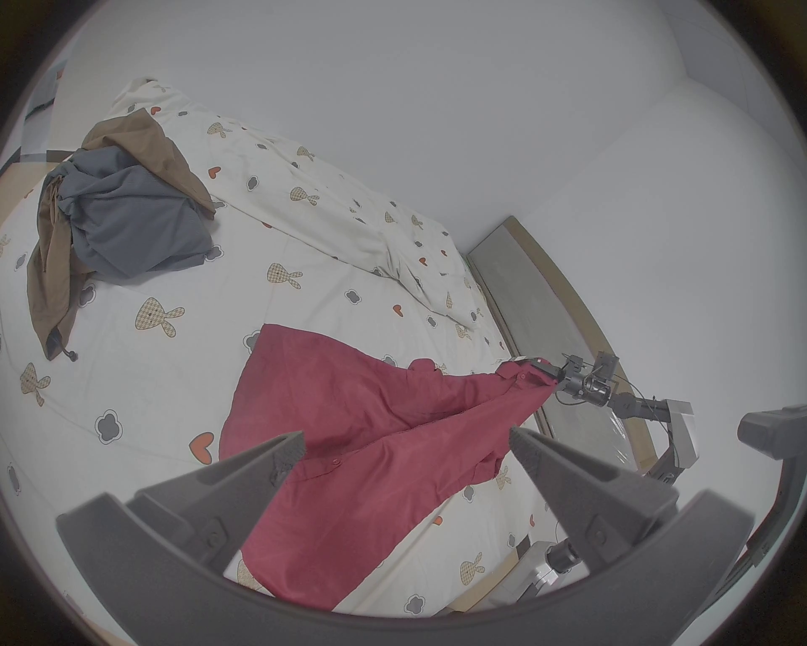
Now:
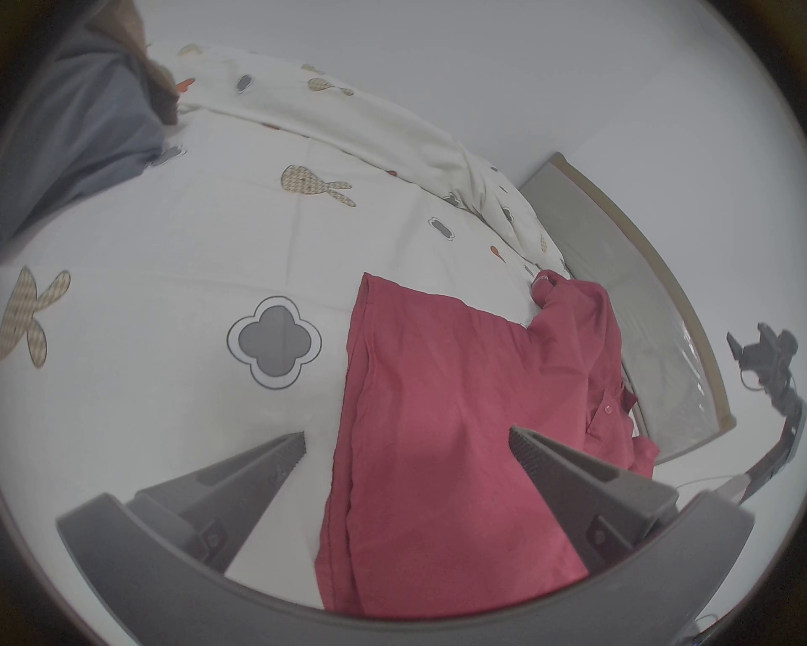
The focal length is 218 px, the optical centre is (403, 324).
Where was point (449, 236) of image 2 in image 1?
[356, 302]
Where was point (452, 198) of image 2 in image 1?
[376, 271]
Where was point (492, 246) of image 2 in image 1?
[396, 305]
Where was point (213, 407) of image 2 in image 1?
[236, 358]
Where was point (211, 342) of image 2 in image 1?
[238, 341]
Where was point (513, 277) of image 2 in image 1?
[403, 328]
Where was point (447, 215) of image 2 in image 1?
[365, 285]
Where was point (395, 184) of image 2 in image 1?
[334, 266]
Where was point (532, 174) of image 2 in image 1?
[486, 235]
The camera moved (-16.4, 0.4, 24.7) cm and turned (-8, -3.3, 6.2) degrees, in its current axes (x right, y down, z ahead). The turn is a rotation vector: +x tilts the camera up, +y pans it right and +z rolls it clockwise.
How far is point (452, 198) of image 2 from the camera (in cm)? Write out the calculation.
In image 1: (376, 271)
Lens distortion: too large to triangulate
Depth ≈ 38.7 cm
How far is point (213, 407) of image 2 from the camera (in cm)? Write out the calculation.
In image 1: (236, 358)
Lens distortion: too large to triangulate
Depth ≈ 7.1 cm
